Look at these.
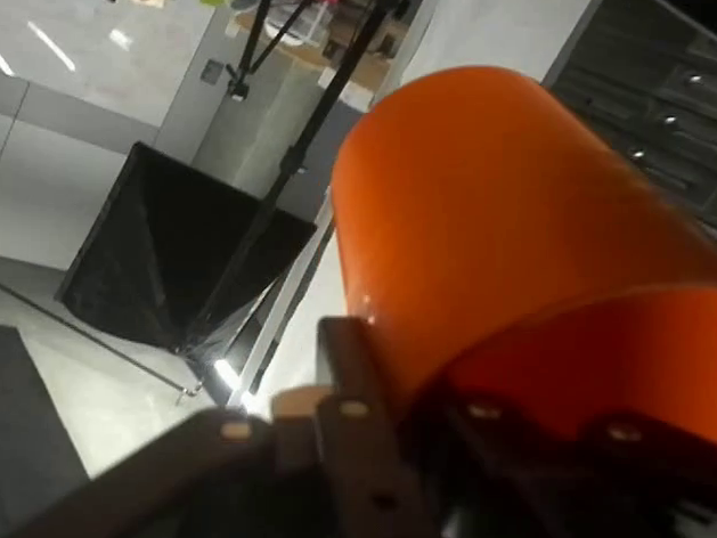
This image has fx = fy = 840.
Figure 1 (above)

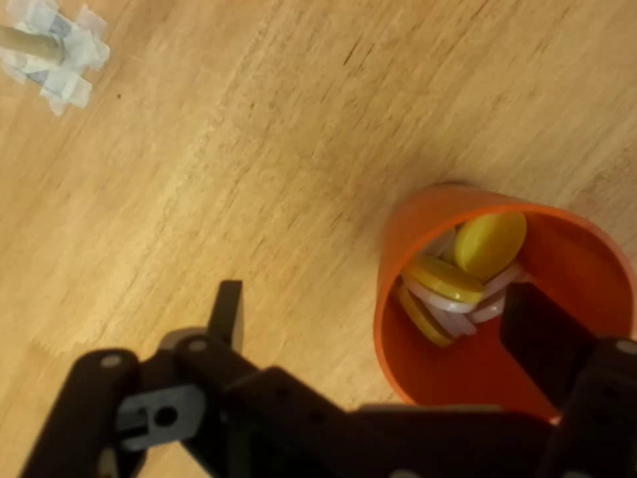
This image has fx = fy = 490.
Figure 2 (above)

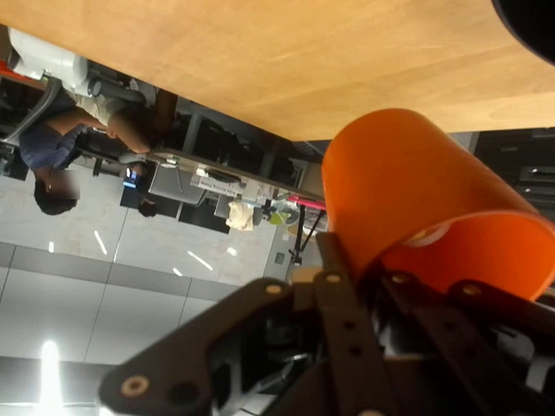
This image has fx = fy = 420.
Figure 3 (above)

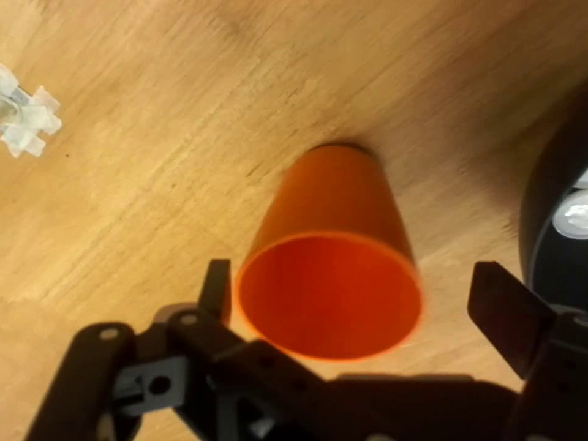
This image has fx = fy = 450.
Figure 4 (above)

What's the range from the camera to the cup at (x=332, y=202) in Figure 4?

0.17 metres.

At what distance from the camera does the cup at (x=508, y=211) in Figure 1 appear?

0.15 metres.

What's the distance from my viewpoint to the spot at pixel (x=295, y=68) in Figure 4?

0.21 metres.

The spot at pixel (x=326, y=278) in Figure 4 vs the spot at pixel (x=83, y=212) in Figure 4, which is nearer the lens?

The spot at pixel (x=326, y=278) in Figure 4.

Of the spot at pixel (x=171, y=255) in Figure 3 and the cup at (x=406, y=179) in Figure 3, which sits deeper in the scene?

The spot at pixel (x=171, y=255) in Figure 3.

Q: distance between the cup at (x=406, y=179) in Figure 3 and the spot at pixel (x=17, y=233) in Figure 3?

5.51 metres.

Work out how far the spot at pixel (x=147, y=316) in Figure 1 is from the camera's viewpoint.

1.63 metres.

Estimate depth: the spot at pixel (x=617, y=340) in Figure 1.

0.20 metres.

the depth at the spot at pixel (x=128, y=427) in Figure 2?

0.10 metres.

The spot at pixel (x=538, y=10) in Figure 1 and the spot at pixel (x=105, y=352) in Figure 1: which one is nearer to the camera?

The spot at pixel (x=538, y=10) in Figure 1.

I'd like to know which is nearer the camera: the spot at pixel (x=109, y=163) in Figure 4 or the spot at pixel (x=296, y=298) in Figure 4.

The spot at pixel (x=296, y=298) in Figure 4.

